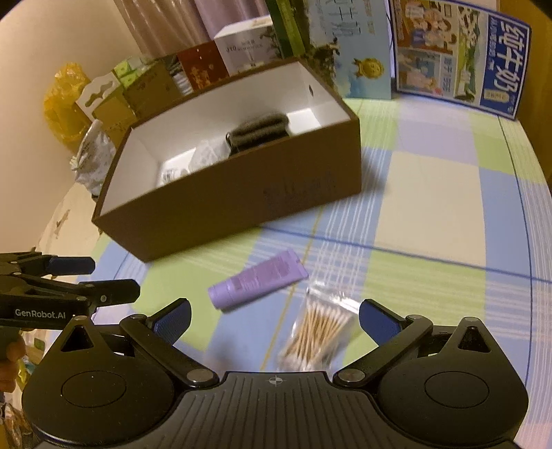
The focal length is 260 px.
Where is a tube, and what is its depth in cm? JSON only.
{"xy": [282, 270], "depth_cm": 29.1}
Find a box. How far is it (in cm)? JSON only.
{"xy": [303, 170], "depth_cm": 27.7}
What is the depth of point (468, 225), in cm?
25.9
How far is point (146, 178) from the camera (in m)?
0.437
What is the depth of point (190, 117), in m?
0.428
